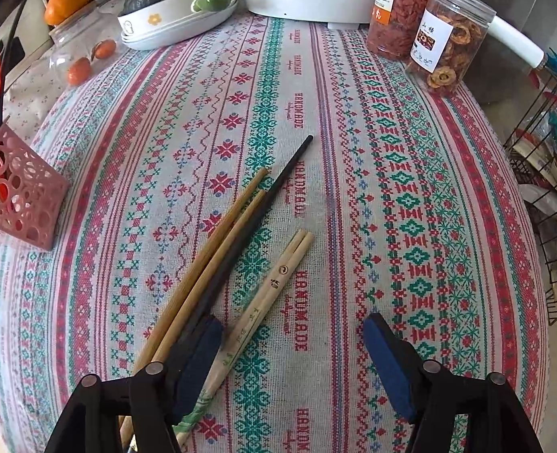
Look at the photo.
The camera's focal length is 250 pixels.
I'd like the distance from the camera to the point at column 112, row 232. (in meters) 0.142 m
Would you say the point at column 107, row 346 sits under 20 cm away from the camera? yes
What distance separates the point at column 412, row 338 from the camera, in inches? 4.2 in
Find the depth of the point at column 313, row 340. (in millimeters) 111 mm
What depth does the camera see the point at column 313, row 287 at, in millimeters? 122 mm
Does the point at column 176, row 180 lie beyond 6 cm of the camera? yes
